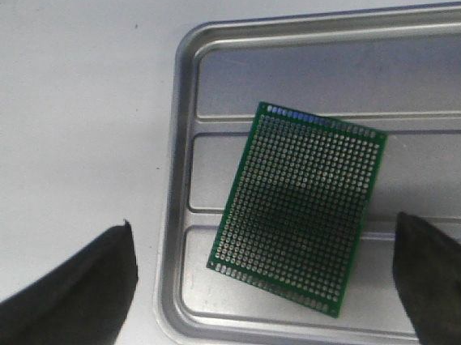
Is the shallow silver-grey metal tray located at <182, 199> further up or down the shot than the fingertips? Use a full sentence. In the shot, the shallow silver-grey metal tray located at <182, 199> appears further up.
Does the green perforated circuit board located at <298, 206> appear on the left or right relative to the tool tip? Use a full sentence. Relative to my fingers, the green perforated circuit board located at <298, 206> is on my right.
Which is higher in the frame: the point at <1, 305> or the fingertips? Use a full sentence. In the frame, the fingertips appear higher than the point at <1, 305>.
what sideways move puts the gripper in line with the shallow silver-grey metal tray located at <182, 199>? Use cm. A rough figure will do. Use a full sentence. Lining my fingers up with the shallow silver-grey metal tray located at <182, 199> takes a sideways move of 4 cm left.
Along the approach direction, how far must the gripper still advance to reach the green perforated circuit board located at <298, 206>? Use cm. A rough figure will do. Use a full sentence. The forward distance from the fingertips along the approach axis to the green perforated circuit board located at <298, 206> is 6 cm.
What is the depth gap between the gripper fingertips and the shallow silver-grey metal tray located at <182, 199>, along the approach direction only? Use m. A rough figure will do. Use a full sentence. Depth-wise, along the approach, the shallow silver-grey metal tray located at <182, 199> lies in front of the fingers by 0.07 m.
